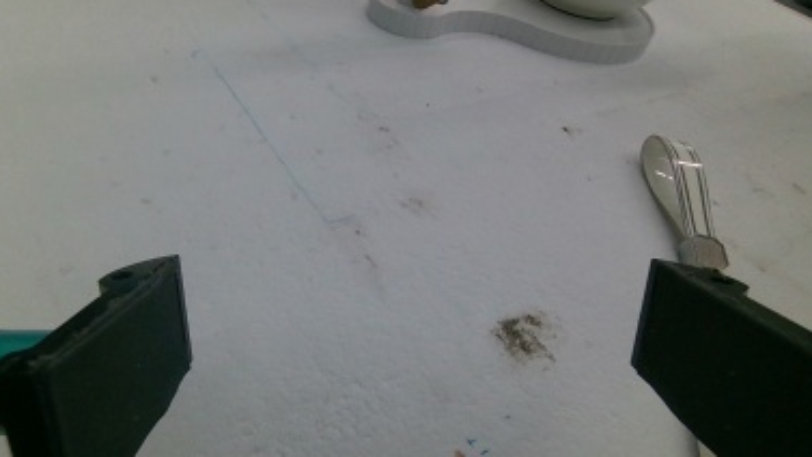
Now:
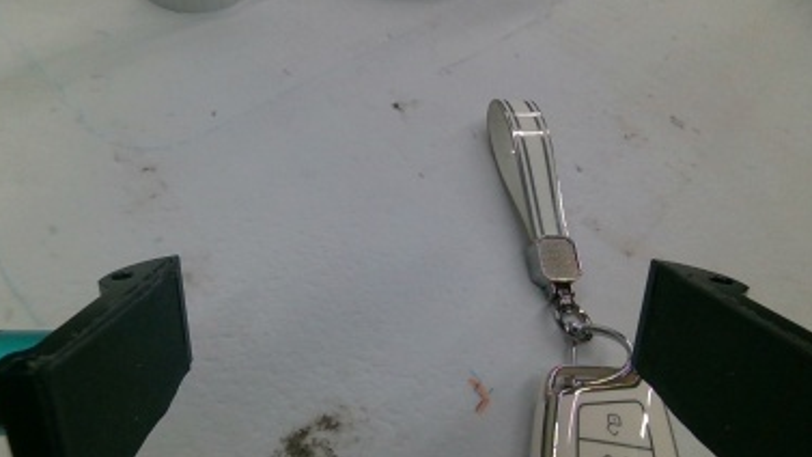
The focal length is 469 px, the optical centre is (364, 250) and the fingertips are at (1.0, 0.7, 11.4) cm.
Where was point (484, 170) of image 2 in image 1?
[637, 186]
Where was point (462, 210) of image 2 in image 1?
[622, 209]
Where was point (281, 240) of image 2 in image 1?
[486, 196]
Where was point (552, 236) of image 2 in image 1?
[704, 236]
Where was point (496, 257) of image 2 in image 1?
[651, 246]
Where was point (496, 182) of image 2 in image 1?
[648, 196]
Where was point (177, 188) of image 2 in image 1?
[406, 146]
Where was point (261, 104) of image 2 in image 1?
[462, 106]
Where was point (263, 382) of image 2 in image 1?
[481, 282]
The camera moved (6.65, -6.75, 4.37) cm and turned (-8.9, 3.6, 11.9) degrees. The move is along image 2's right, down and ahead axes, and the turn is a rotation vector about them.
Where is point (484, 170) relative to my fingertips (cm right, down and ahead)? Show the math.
Same point in image 1: (637, 186)
Lens distortion: small
Without the rotation = (637, 186) rotated by (8.9, -3.6, -11.9) degrees = (583, 60)
Disparity in y = 60 - 170 = -110 px
Pixels from centre = 60 - 250 = -190 px
Depth = (focal length * move down - pixels from centre * move ahead) / disparity = (469 * (-6.75) - (-190) * 4.37) / (-110) = (-3165.75 - (-830.3)) / (-110) = -2335.45 / (-110) = 21.2 cm
Right of the camera = (x - centre x) * depth / focal length = (484 - 364) * 21.2 / 469 = 5.4 cm
Down from the camera = (y - centre y) * depth / focal length = (170 - 250) * 21.2 / 469 = -3.6 cm
From the fingertips = (right, down, depth) - fingertips = (5.4, -3.6, 21.2) - (1.0, 0.7, 11.4) = (4.4, -4.3, 9.8) cm
Between the fingers? no
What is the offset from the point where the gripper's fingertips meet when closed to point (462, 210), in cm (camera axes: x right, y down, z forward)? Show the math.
Same point in image 1: (622, 209)
Lens distortion: small
Without the rotation = (622, 209) rotated by (8.9, -3.6, -11.9) degrees = (572, 87)
Disparity in y = 87 - 210 = -123 px
Pixels from centre = 87 - 250 = -163 px
Depth = (focal length * move down - pixels from centre * move ahead) / disparity = (469 * (-6.75) - (-163) * 4.37) / (-123) = (-3165.75 - (-712.31)) / (-123) = -2453.44 / (-123) = 19.9 cm
Right of the camera = (x - centre x) * depth / focal length = (462 - 364) * 19.9 / 469 = 4.2 cm
Down from the camera = (y - centre y) * depth / focal length = (210 - 250) * 19.9 / 469 = -1.7 cm
From the fingertips = (right, down, depth) - fingertips = (4.2, -1.7, 19.9) - (1.0, 0.7, 11.4) = (3.2, -2.4, 8.5) cm
Between the fingers? no
